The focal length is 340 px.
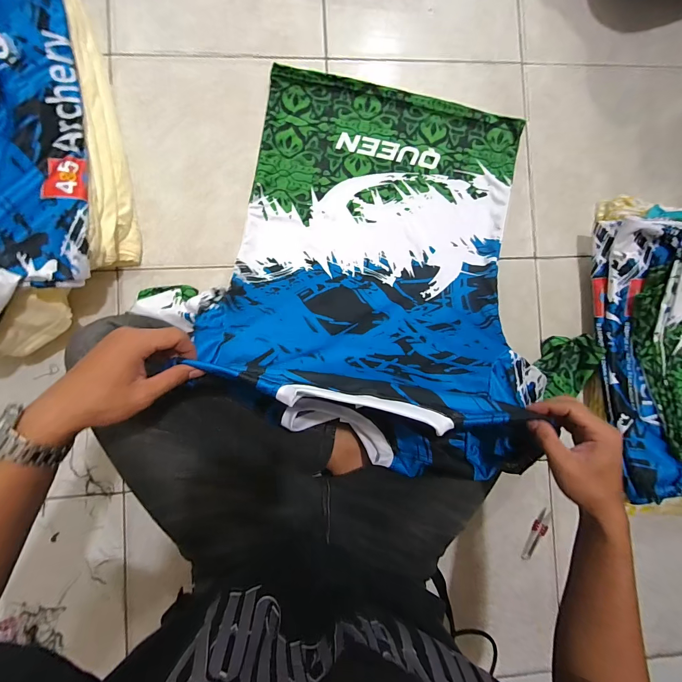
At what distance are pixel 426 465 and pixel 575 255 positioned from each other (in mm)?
533

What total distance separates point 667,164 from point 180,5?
1.01 meters

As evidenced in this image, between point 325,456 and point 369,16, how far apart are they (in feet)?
2.69

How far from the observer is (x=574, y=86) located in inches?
27.28

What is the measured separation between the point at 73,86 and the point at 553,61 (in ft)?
2.84

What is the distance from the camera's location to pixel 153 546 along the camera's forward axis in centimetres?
60.1

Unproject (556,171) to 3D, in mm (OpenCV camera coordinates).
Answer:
(435, -344, 683)

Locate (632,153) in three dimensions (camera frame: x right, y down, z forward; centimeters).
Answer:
(61.0, -39.2, 70.8)

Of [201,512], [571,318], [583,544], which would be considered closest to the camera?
[583,544]

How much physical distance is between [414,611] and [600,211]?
2.551 ft

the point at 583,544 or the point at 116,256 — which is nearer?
the point at 583,544

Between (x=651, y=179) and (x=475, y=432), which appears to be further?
(x=651, y=179)

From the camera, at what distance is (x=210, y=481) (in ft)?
1.45

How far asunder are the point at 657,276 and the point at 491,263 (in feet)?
0.90

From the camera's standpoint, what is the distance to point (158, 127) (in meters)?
0.61

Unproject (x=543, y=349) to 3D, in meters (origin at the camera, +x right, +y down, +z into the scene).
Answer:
(0.393, 0.017, 0.654)

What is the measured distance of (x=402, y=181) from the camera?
648 millimetres

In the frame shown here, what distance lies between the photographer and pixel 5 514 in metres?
0.27

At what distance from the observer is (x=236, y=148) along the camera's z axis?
0.63m

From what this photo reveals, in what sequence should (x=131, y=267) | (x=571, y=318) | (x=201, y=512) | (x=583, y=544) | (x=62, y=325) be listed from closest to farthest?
(x=583, y=544), (x=201, y=512), (x=62, y=325), (x=131, y=267), (x=571, y=318)

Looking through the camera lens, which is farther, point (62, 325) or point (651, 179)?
point (651, 179)

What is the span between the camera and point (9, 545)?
287 mm

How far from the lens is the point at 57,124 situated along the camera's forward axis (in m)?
0.49
